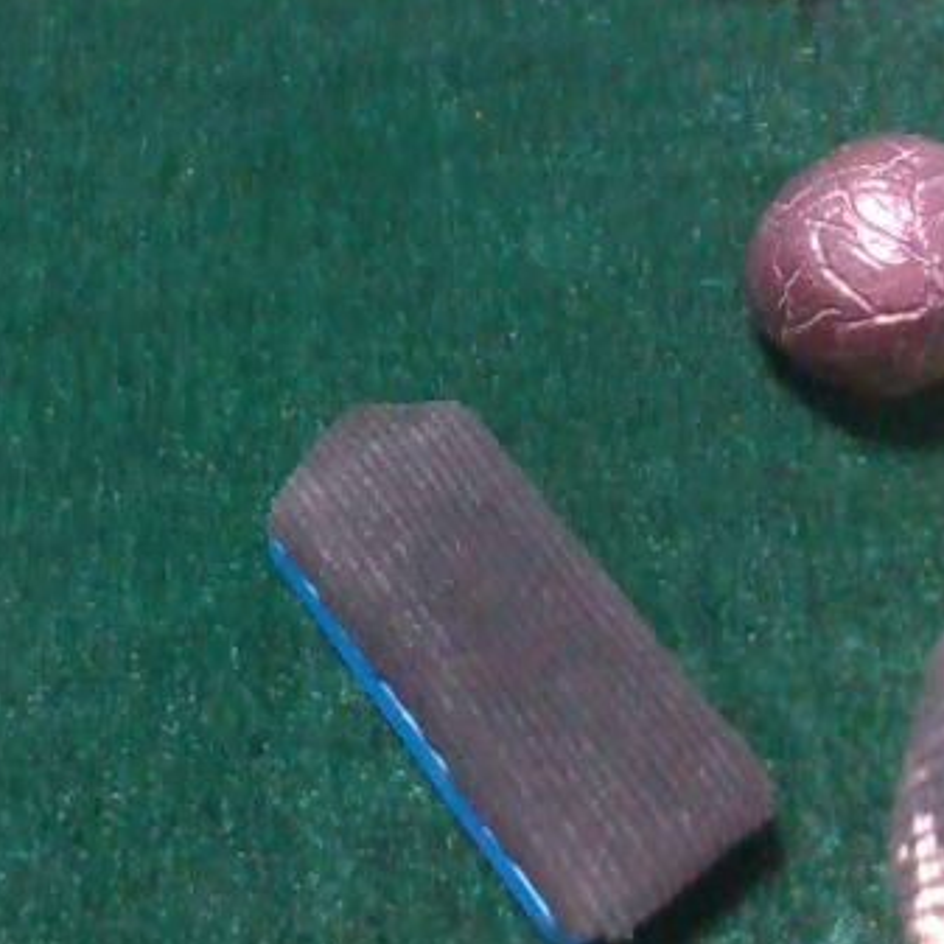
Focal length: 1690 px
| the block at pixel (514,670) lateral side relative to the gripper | Right |
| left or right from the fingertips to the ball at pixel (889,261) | Right |
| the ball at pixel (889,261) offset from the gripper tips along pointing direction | 25cm |
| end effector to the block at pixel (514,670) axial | 19cm |
